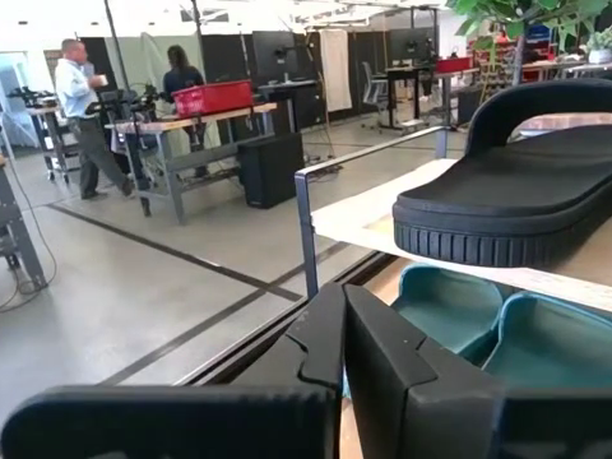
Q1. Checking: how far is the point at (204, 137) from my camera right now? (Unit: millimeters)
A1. 3631 mm.

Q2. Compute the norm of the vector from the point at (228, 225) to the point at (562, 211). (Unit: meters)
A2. 3.398 m.

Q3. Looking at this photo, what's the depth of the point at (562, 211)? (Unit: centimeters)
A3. 19.5 cm.

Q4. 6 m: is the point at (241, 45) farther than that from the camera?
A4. Nope.

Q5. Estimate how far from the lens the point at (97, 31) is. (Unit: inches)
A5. 174.9 in.

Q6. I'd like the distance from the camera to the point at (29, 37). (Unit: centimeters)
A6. 425.3 cm.

